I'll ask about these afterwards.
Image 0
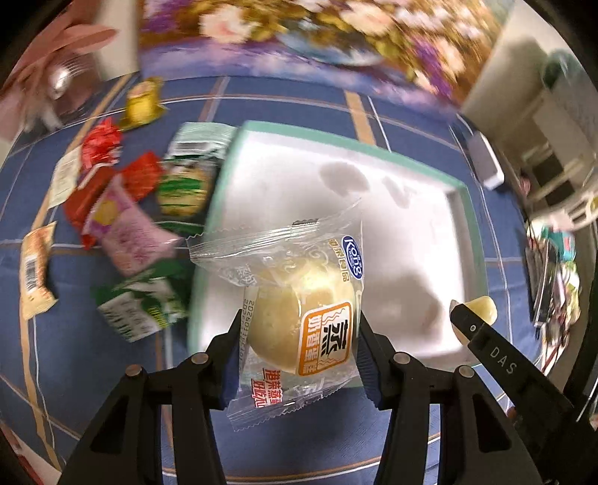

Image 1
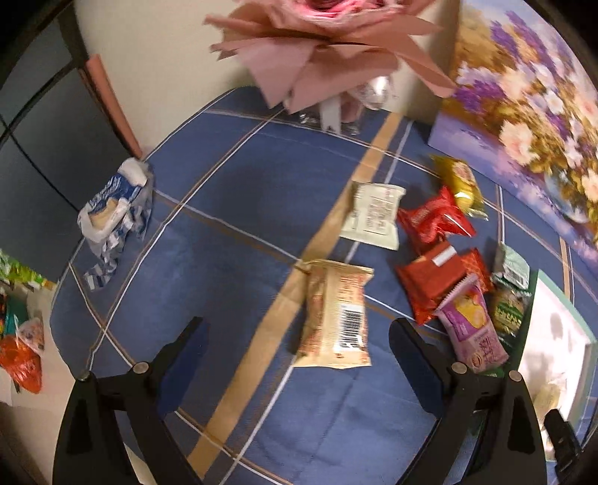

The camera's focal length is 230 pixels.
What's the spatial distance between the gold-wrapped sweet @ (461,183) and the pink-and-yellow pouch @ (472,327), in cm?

18.3

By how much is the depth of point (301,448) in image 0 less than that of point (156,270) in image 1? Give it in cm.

10.3

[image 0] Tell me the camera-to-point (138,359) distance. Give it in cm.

14.9

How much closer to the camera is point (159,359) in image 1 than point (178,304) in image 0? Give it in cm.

8.1

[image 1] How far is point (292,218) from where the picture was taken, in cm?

27.1

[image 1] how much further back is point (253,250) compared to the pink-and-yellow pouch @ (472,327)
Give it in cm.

9.2

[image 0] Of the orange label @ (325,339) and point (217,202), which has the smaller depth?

orange label @ (325,339)

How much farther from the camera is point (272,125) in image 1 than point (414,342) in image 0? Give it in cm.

16.7

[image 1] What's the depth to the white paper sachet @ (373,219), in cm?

24.5

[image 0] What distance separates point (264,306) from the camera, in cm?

8.8

